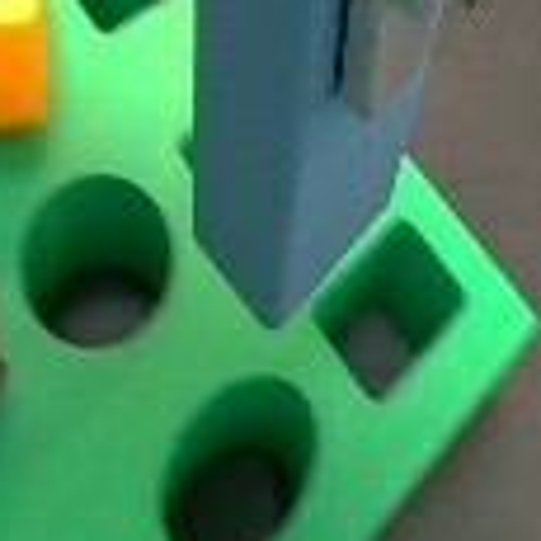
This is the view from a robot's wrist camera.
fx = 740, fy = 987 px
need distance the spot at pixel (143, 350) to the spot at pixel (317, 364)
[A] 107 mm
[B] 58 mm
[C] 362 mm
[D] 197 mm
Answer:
[B] 58 mm
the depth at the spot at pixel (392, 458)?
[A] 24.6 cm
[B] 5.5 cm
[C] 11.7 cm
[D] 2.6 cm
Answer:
[A] 24.6 cm
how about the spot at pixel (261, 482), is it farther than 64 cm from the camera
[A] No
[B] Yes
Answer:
[A] No
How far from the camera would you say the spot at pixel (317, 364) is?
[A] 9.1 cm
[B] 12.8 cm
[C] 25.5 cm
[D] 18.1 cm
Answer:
[C] 25.5 cm
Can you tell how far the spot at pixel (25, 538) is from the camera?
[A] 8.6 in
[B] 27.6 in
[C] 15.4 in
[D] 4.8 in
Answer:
[A] 8.6 in
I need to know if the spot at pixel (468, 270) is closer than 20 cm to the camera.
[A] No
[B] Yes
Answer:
[A] No
